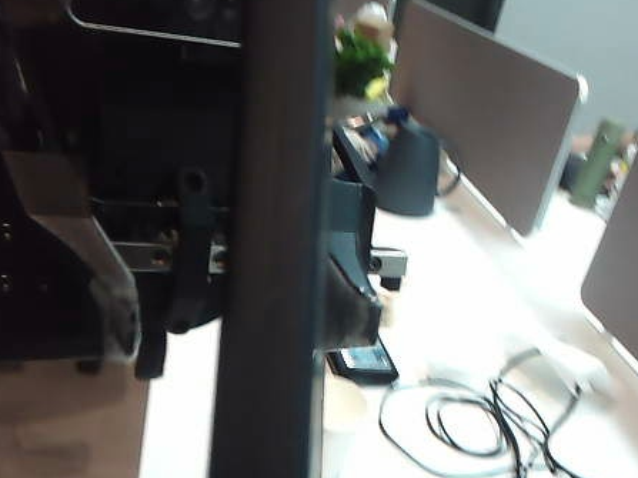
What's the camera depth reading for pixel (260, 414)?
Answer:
Measured from the camera, pixel (260, 414) is 6.7 centimetres away.
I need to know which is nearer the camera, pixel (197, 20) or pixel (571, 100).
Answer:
Checking pixel (197, 20) against pixel (571, 100), the one with less depth is pixel (197, 20).
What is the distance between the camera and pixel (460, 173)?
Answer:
The range from the camera to pixel (460, 173) is 165.0 centimetres.
